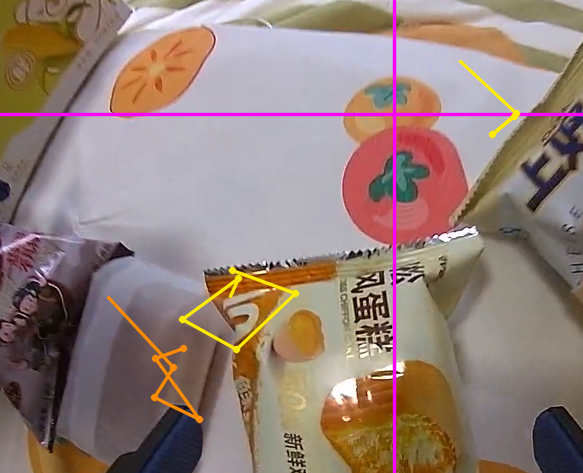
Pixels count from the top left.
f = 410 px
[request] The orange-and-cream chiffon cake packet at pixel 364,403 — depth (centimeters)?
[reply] Approximately 10.3 cm
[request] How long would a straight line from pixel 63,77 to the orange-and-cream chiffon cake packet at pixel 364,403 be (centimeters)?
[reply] Approximately 31.4 cm
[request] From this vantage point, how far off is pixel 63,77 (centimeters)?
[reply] Approximately 26.9 cm
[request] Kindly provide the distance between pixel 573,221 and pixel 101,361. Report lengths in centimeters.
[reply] Approximately 18.6 cm
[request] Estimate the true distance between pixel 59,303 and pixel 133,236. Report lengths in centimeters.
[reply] Approximately 5.6 cm
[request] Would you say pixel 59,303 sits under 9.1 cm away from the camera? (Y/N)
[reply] N
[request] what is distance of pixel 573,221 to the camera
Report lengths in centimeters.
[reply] Approximately 10.5 cm
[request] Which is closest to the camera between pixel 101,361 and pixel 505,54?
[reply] Pixel 101,361
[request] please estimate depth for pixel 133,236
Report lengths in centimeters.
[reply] Approximately 21.5 cm
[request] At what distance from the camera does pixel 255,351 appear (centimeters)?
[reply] Approximately 12.3 cm
